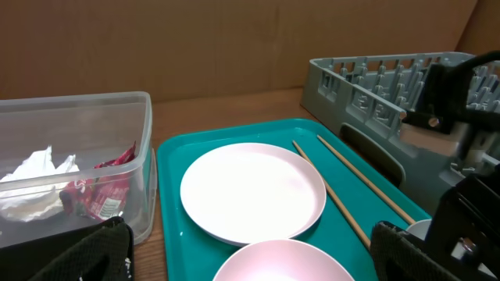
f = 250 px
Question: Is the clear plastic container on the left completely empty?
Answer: No, it has crumpled white and red items inside.

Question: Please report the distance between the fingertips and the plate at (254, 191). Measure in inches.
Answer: 9.9

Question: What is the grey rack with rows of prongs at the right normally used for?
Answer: It is normally used for holding dishes while they drain and dry.

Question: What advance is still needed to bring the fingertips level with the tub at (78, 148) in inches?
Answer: 10.3

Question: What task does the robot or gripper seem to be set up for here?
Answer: Tidying or sorting tableware

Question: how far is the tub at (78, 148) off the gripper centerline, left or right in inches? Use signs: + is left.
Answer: +10.1

